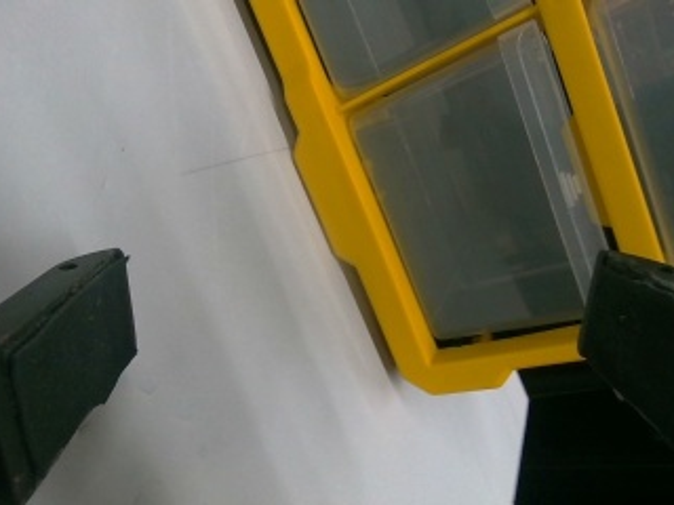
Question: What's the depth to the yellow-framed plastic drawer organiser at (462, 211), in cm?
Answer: About 19.1 centimetres.

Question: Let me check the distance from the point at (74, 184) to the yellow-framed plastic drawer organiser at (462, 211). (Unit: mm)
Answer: Approximately 142 millimetres.

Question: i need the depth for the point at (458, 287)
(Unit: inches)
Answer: The depth is 8.0 inches.

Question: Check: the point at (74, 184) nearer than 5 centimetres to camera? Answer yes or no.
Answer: No.

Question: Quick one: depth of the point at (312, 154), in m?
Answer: Looks like 0.198 metres.

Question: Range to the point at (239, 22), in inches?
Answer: 7.9 inches or so.

